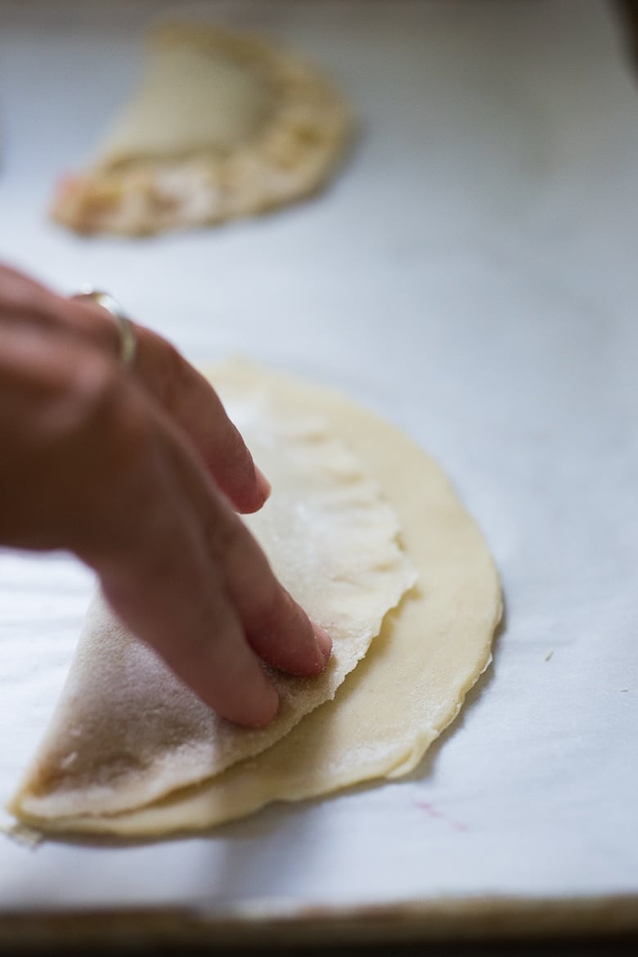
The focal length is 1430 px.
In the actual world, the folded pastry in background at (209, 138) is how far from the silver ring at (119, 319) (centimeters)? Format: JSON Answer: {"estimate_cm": 29.1}
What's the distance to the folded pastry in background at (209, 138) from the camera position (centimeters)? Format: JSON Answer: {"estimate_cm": 59.8}
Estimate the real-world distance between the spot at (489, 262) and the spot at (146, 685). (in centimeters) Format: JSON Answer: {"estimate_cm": 25.8}
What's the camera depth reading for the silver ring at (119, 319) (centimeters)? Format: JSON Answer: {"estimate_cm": 32.7}
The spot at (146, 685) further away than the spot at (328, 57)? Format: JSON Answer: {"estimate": false}
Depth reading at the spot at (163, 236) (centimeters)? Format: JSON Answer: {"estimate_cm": 56.3}
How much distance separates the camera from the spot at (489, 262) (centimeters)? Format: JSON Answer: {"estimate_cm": 54.5}
